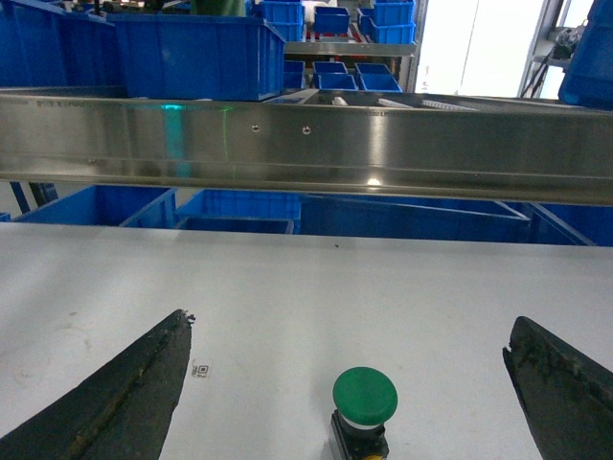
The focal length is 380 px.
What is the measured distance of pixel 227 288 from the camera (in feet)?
1.384

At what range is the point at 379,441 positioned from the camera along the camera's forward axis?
233 millimetres

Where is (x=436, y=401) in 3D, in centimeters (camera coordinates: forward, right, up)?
(30.6, 9.8, -13.1)

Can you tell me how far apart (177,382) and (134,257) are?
42.2cm

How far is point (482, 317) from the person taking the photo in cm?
39.4

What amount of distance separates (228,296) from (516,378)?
0.346 m

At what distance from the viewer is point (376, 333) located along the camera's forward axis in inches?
14.55

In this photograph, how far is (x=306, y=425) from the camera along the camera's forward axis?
0.935 ft

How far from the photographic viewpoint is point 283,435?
27.9 cm

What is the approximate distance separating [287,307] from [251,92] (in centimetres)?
66.2

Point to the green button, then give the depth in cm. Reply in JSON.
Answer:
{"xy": [365, 406], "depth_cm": 22.0}

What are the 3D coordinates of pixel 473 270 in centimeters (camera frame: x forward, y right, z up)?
(46.6, 19.4, -4.0)

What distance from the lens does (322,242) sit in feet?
1.674

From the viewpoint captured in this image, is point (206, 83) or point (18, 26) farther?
point (206, 83)

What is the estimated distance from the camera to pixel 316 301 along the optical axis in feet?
1.339

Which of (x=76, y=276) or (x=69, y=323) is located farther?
(x=76, y=276)

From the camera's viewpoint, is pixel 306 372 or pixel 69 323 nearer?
pixel 306 372

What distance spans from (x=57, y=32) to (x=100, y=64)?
11.5 cm
